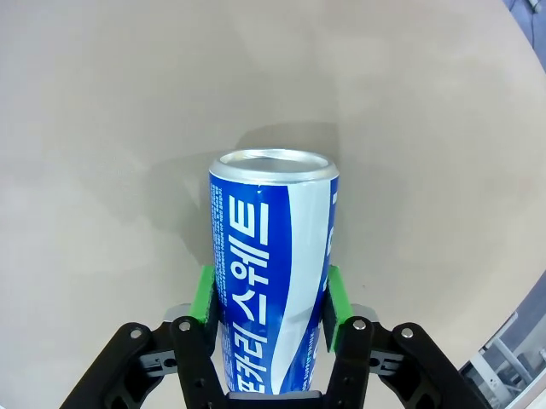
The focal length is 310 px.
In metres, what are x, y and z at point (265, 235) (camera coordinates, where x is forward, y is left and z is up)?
(0.103, 0.003, -0.008)

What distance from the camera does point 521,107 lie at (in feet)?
0.503

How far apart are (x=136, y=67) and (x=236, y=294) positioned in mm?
110

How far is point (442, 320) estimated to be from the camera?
0.212 m

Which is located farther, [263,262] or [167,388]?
[167,388]

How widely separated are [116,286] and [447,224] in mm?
208

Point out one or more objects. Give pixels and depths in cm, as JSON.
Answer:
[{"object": "can", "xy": [270, 256], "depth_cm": 10.5}]

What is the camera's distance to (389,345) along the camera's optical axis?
0.309ft

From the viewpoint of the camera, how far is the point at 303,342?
122mm

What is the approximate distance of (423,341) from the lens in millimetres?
89

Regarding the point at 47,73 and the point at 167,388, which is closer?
the point at 47,73

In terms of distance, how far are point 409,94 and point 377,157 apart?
3.8 cm

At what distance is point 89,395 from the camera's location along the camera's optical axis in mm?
64

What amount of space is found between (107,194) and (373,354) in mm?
141

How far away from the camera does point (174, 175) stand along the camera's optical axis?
0.145 m

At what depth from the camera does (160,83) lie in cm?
12.8

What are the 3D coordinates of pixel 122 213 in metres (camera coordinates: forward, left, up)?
(0.148, 0.078, -0.002)
